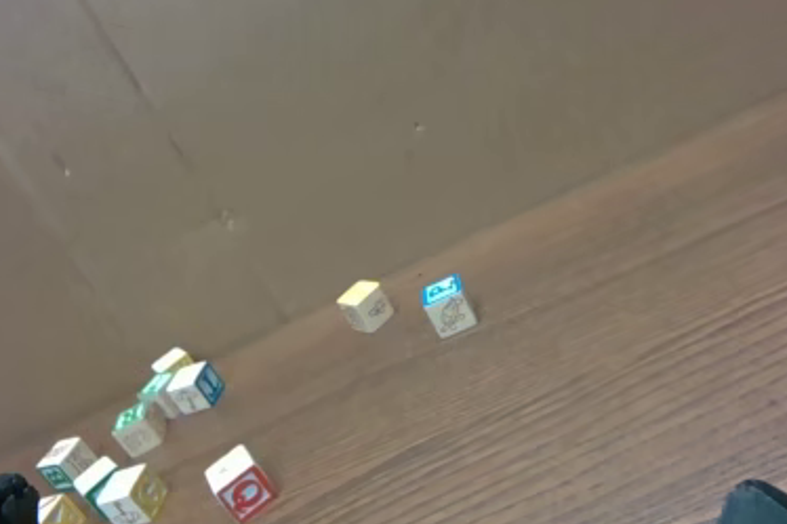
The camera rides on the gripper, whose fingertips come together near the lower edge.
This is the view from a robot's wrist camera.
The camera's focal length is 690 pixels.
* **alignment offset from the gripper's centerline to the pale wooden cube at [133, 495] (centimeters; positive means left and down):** 18.2, 26.9
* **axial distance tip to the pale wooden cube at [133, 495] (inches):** 11.2
